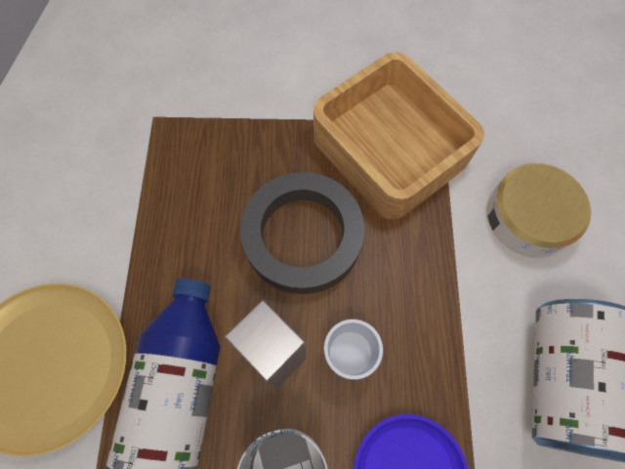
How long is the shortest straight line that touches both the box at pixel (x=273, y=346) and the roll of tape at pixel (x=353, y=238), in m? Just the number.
0.032
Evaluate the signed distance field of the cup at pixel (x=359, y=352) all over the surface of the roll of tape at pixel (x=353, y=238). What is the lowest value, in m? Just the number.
0.038
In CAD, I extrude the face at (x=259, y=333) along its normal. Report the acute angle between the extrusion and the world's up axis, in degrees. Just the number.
0
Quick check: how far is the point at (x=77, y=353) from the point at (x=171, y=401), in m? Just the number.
0.125
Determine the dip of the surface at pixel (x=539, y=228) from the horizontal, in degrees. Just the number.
0
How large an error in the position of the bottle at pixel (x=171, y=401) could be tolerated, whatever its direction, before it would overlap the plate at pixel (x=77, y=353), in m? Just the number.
0.020
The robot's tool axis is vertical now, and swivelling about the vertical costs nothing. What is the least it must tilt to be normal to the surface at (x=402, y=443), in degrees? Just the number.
0
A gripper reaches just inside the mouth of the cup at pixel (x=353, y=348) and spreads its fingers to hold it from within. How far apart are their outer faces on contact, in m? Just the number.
0.042
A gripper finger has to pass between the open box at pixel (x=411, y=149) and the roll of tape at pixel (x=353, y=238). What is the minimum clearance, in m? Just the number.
0.016
